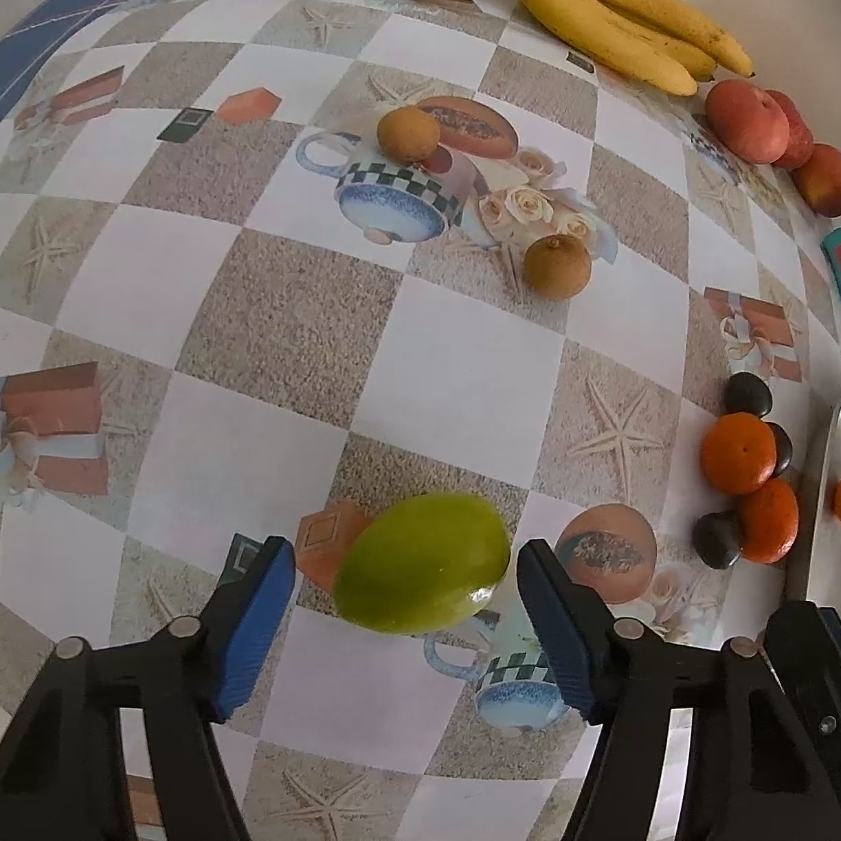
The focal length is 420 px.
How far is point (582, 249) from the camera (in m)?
0.14
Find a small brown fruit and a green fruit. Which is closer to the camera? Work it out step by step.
Small brown fruit: at (557, 262), depth ≈ 13.7 cm
Green fruit: at (431, 560), depth ≈ 10.6 cm
Depths: 10.6 < 13.7
Closer: green fruit
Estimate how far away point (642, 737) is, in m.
0.04
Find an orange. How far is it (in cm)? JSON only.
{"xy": [740, 445], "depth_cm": 13.7}
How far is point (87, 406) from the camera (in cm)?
12.7
